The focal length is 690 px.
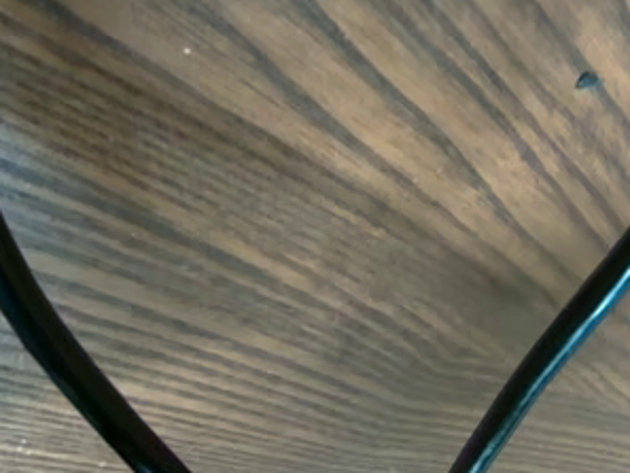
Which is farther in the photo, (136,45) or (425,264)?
(425,264)

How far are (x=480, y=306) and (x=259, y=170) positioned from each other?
0.241 ft

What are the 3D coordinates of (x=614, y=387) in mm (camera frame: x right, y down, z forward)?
(94, 48, 221)

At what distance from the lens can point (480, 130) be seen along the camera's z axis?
12.3 cm

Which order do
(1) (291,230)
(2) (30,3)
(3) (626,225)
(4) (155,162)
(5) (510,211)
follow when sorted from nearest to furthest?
(2) (30,3) → (4) (155,162) → (1) (291,230) → (5) (510,211) → (3) (626,225)

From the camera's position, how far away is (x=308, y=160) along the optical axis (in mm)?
112

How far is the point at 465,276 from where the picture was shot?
150 mm

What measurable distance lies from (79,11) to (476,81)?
2.50 inches

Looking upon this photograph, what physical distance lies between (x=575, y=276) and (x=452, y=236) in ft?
0.150

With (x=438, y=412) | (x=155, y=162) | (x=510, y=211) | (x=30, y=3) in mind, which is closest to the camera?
(x=30, y=3)

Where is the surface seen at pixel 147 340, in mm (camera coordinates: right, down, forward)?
(-31, 19, 124)

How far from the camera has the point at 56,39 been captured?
0.275 ft

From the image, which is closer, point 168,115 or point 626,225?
point 168,115

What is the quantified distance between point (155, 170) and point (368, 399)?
9.1 cm

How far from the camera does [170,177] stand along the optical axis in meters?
0.103

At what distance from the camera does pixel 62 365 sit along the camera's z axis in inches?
3.15

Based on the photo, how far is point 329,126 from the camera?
109mm

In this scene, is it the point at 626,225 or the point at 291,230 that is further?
the point at 626,225

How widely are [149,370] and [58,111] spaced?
5.8cm

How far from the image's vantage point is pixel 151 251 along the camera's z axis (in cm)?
11.1

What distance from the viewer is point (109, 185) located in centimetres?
10.0

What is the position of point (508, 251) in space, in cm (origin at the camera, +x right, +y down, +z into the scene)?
(4.1, 0.3, 15.1)

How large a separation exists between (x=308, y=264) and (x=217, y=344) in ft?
0.079
